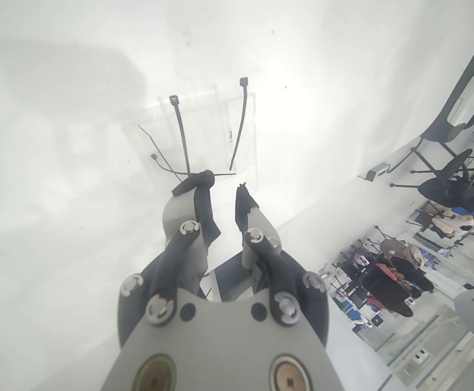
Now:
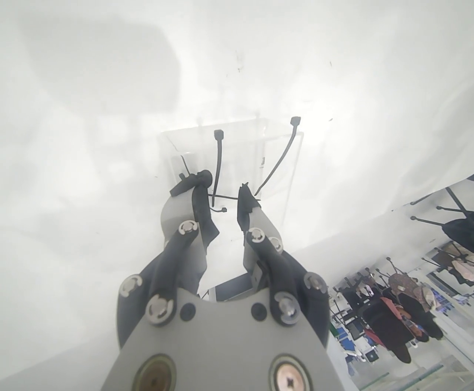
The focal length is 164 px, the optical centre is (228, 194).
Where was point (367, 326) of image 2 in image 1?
[368, 293]
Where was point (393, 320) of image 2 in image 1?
[389, 282]
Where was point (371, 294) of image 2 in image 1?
[366, 263]
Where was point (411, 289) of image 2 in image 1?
[401, 251]
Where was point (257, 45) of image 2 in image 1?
[199, 19]
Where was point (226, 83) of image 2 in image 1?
[178, 59]
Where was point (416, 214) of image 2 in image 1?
[394, 181]
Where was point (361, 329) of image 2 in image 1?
[363, 297]
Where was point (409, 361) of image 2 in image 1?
[411, 315]
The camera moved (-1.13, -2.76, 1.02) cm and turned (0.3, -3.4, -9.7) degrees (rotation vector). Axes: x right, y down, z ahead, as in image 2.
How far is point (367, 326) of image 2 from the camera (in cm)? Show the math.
Match in image 1: (368, 293)
Lens distortion: small
With the camera's turn undone = (368, 293) rotated by (-0.3, 3.4, 9.7) degrees = (366, 324)
Disparity in y = 324 - 326 = -2 px, too small to triangulate
Estimated depth ≈ 309.1 cm
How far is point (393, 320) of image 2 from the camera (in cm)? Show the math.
Match in image 1: (389, 282)
Lens distortion: small
With the camera's turn undone = (389, 282) rotated by (-0.3, 3.4, 9.7) degrees = (391, 317)
Disparity in y = 317 - 320 = -3 px, too small to triangulate
Estimated depth ≈ 252.8 cm
